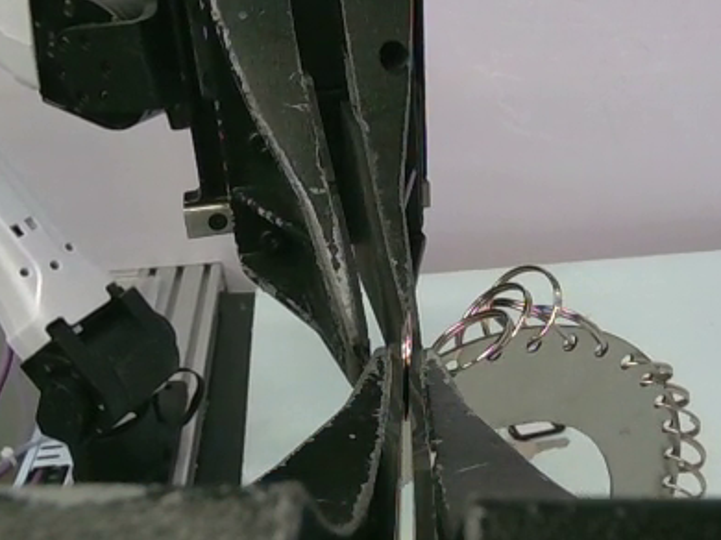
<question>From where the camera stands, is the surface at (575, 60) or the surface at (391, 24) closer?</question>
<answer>The surface at (391, 24).</answer>
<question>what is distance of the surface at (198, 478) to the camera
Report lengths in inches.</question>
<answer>22.0 inches.</answer>
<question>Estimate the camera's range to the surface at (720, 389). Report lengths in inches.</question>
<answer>23.5 inches.</answer>
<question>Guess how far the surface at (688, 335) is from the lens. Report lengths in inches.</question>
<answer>26.1 inches.</answer>
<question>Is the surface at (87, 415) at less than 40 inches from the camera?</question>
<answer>Yep.</answer>
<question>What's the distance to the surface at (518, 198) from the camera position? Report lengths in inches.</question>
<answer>31.7 inches.</answer>
